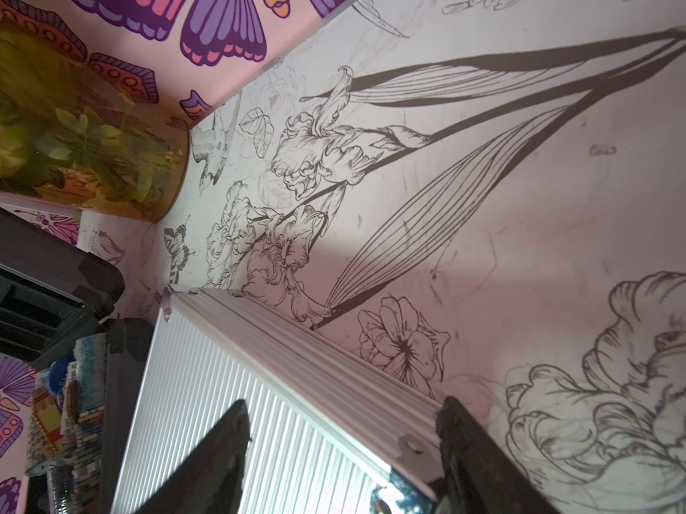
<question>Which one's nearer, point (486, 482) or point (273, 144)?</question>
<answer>Point (486, 482).</answer>
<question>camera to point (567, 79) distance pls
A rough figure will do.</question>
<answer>Approximately 0.13 meters.</answer>
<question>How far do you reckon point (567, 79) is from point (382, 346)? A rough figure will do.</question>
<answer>Approximately 0.15 meters.</answer>
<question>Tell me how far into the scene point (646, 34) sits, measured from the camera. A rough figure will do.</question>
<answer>Approximately 0.12 meters.</answer>
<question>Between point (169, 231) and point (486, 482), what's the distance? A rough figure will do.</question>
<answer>Approximately 0.41 meters.</answer>
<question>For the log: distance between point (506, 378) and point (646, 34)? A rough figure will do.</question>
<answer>Approximately 0.15 meters.</answer>
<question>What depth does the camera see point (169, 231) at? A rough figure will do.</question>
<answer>Approximately 0.37 meters.</answer>
